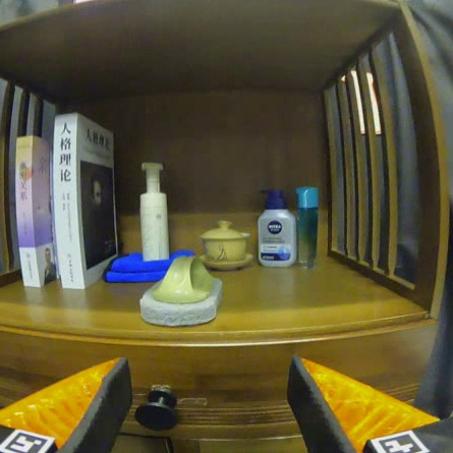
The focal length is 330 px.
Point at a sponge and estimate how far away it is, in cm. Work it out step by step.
Pixel: (163, 314)
Edges: (139, 308), (220, 299)
Apparent size = √((220 - 139)² + (308 - 299)²) = 81 px
Real size ≈ 7.5 cm
Depth = focal length × real size / apparent size = 330 × 7.5 / 81 = 30.6 cm
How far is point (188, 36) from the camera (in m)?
0.359
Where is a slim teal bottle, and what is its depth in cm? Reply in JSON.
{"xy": [307, 194], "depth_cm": 49.8}
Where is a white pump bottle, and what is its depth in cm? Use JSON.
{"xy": [154, 227], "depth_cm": 51.6}
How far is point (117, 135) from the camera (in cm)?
60.8
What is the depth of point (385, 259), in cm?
36.9
